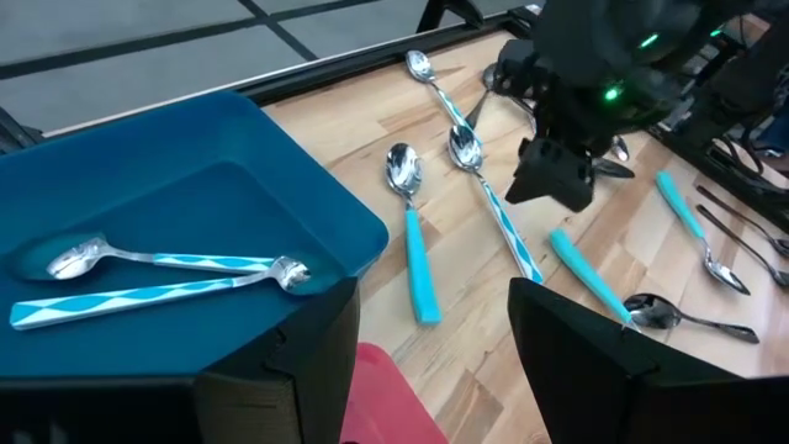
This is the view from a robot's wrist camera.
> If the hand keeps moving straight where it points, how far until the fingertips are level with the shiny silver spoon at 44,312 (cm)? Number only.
10.8
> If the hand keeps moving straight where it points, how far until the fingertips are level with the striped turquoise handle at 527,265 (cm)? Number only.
25.0
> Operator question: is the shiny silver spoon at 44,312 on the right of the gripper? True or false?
False
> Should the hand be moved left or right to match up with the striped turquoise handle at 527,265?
right
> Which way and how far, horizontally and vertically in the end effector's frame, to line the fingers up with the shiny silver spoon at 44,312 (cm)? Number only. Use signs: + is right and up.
-22.3, -7.5
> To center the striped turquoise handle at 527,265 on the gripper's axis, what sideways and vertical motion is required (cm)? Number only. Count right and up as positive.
11.2, -11.1
